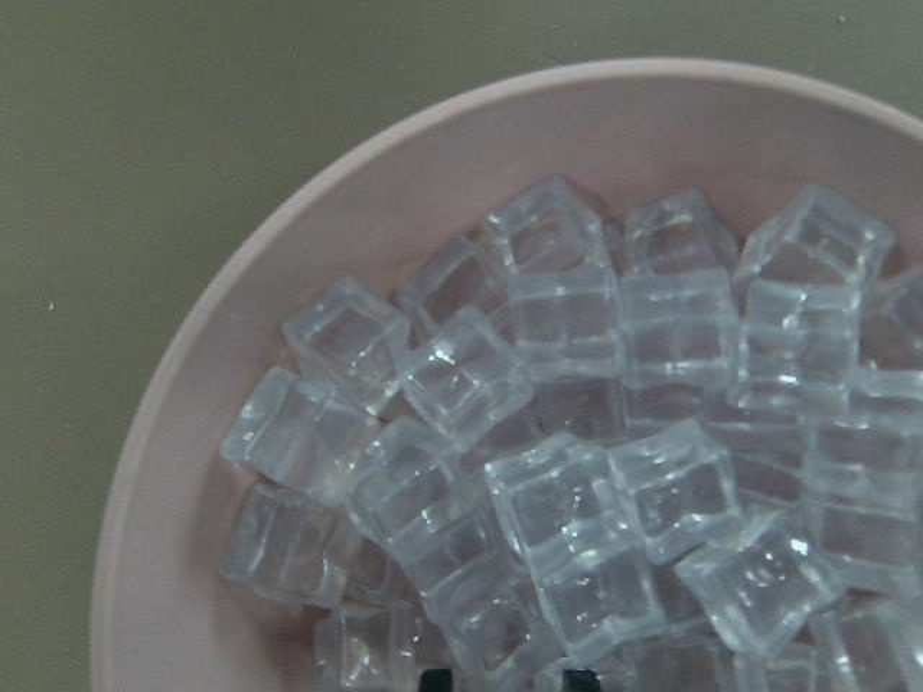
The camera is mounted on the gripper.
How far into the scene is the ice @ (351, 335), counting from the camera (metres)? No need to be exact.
~0.15 m
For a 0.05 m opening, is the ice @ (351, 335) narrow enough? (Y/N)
Y
